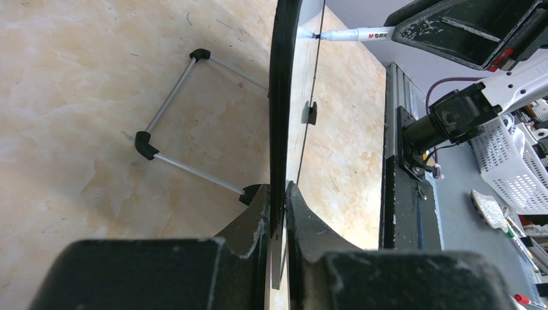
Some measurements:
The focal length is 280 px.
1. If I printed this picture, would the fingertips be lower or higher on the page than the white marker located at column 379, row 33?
Lower.
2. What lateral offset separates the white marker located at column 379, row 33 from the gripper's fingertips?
Right 3.0 inches.
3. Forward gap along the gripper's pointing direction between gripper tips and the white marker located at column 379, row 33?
5.0 inches.
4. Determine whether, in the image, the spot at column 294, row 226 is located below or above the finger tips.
Below.
